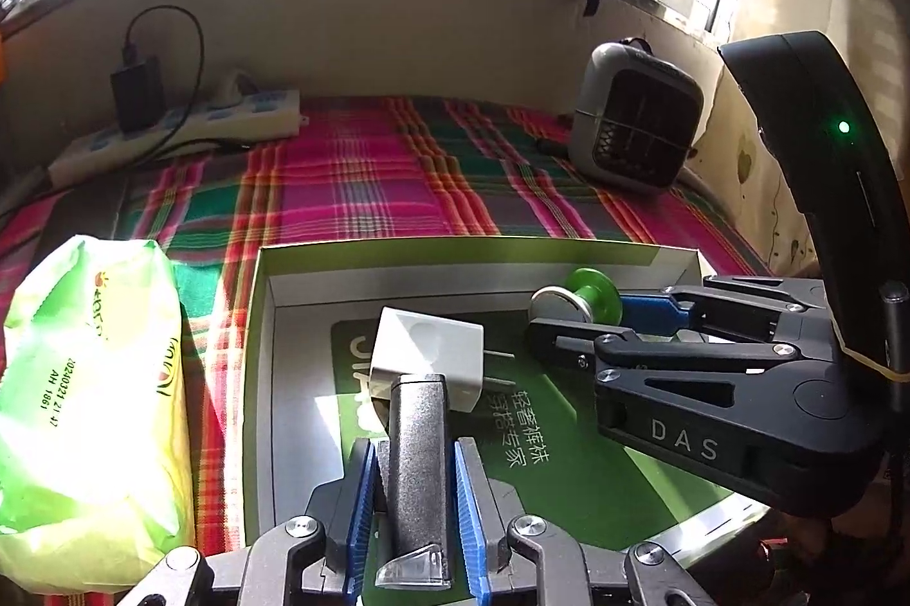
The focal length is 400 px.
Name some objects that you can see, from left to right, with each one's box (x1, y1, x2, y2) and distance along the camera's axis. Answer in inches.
1. white power strip: [48, 90, 302, 189]; 10.9 in
2. black power adapter: [111, 42, 166, 134]; 9.0 in
3. white charger: [369, 307, 514, 413]; 5.6 in
4. grey fan heater: [569, 39, 704, 194]; 9.9 in

